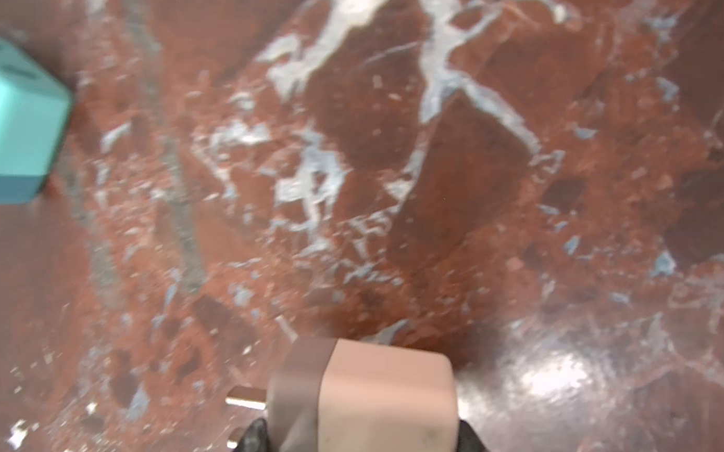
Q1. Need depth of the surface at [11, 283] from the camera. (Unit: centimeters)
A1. It's 15.2cm away.

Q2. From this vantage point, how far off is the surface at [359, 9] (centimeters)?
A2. I'd say 10.9cm.

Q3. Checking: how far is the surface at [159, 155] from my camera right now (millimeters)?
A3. Looks like 129mm.

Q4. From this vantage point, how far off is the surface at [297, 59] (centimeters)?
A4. I'd say 11.4cm.

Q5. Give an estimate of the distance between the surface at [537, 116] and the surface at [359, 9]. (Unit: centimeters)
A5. Approximately 6.1cm.

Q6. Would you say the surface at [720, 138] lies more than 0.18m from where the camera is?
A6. no

